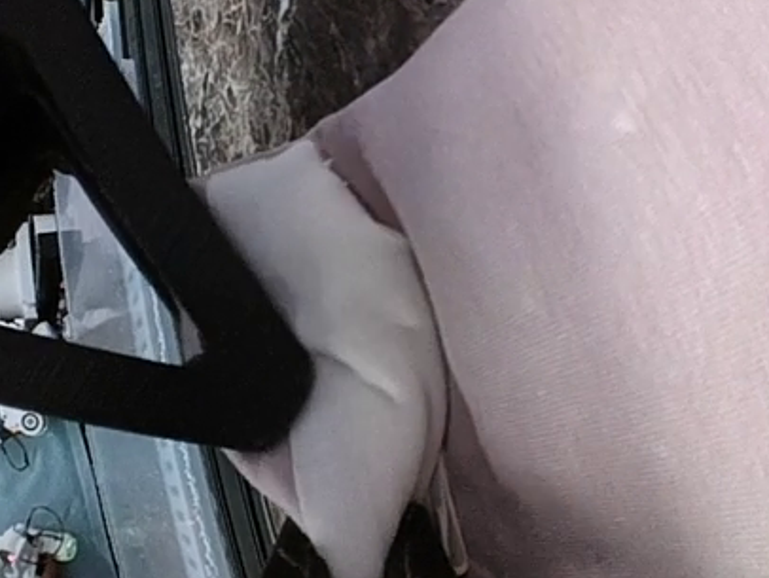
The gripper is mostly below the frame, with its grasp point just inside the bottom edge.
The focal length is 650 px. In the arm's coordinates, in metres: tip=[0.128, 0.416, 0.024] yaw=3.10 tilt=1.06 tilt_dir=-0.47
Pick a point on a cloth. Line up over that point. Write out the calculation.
Cloth: pixel (671, 167)
Spot straight below the gripper: (430, 536)
Error right in the image ≈ 0.043 m
Error up in the image ≈ 0.061 m
Image right, in the arm's axes = (cos(yaw), sin(yaw)) = (cos(3.10), sin(3.10)) = (-0.999, 0.042)
Image up, in the arm's axes = (-sin(yaw), cos(yaw)) = (-0.042, -0.999)
Move = error right · image right + error up · image up = 0.043 · (-0.999, 0.042) + 0.061 · (-0.042, -0.999) = (-0.046, -0.059) m
Target = tip + move = (0.128, 0.416) + (-0.046, -0.059) = (0.082, 0.357) m
Length of the move = √((-0.046)² + (-0.059)²) = 0.075 m
Lined up to begin with (within 0.02 m)? 0.075 ≥ 0.02, so no
